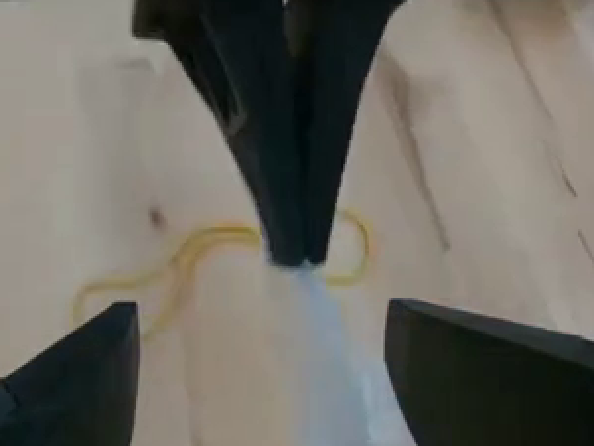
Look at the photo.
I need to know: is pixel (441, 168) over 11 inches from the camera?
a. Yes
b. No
a.
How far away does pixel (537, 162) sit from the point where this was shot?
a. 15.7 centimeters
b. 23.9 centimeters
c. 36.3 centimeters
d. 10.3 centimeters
c.
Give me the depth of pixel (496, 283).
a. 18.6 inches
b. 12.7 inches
b.
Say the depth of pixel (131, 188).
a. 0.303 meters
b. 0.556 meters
a.
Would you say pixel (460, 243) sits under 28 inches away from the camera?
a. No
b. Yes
b.
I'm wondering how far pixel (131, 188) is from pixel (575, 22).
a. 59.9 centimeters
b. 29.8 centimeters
b.
